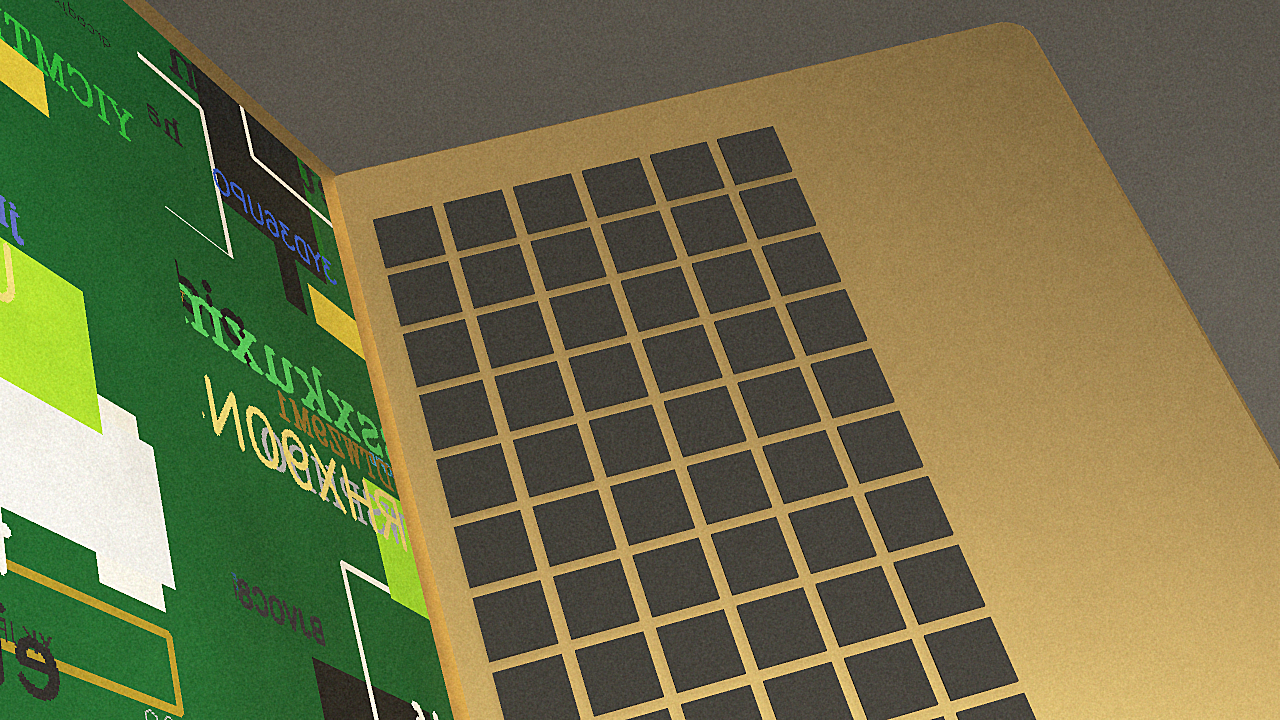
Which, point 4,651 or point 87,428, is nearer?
point 4,651

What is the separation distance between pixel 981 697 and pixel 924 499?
0.050 m

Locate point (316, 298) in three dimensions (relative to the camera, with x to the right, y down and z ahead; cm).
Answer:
(-7.7, -1.5, 40.9)

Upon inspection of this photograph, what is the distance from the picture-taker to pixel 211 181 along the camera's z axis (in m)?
0.383

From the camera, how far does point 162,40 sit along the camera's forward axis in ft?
1.297

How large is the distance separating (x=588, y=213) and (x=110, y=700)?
22.6 centimetres

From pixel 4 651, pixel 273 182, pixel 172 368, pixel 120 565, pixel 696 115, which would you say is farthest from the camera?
pixel 696 115

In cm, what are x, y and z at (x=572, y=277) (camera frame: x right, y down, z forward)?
(-1.7, -2.1, 44.2)

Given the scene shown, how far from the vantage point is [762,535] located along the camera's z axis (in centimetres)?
40.0

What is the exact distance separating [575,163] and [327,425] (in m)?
0.120

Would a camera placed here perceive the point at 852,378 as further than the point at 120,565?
Yes

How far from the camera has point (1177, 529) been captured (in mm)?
401

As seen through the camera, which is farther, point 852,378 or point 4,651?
point 852,378

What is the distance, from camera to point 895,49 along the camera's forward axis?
48.5cm

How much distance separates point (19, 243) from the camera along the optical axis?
11.59 inches

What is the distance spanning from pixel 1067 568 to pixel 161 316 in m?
0.209

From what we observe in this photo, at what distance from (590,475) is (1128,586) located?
12.7 cm

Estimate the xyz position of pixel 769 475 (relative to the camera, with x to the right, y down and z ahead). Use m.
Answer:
(0.031, 0.027, 0.410)

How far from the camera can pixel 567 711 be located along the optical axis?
37.7 cm

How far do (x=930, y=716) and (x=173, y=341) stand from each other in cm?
17.9

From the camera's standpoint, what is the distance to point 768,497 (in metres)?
0.406

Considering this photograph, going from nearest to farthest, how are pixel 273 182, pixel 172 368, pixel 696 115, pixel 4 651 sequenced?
1. pixel 4 651
2. pixel 172 368
3. pixel 273 182
4. pixel 696 115

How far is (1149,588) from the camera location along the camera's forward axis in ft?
1.289
